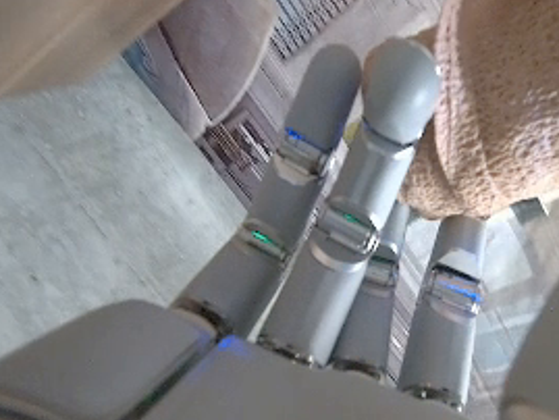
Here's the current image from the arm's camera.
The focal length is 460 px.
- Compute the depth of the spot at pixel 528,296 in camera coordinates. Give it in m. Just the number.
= 0.706
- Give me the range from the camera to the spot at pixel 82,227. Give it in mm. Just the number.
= 676
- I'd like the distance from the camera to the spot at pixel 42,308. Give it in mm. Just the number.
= 582
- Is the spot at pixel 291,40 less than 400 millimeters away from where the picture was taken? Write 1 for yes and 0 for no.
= 0
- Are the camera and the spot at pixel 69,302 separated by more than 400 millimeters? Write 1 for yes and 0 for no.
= 1
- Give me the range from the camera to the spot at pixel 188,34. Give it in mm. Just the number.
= 742
